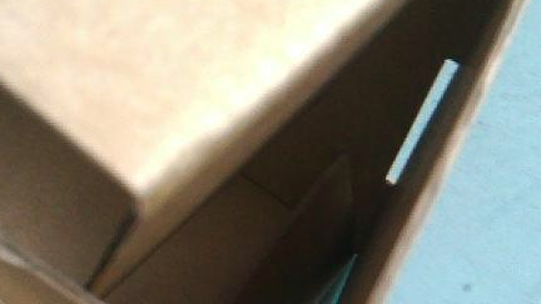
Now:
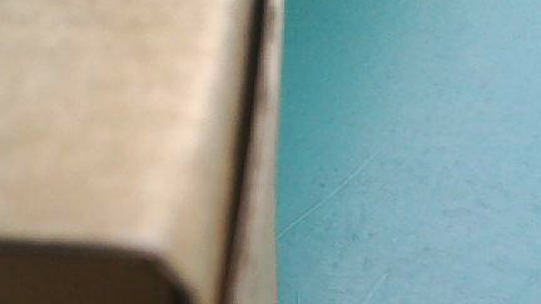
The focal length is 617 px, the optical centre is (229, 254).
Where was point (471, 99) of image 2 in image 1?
out of view
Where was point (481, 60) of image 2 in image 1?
out of view
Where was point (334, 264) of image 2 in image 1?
hidden
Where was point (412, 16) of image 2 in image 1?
out of view
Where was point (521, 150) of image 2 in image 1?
out of view
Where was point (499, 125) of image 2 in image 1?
out of view
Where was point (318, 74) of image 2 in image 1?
out of view
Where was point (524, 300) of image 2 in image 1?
out of view
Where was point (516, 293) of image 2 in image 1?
out of view
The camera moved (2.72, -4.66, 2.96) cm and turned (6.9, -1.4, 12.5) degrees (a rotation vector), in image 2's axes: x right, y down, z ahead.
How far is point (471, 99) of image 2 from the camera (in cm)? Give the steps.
In image 1: out of view, so can't triangulate
Depth by eye ≈ 27.8 cm
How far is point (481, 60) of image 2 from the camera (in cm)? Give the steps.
In image 1: out of view, so can't triangulate
Depth by eye ≈ 28.5 cm
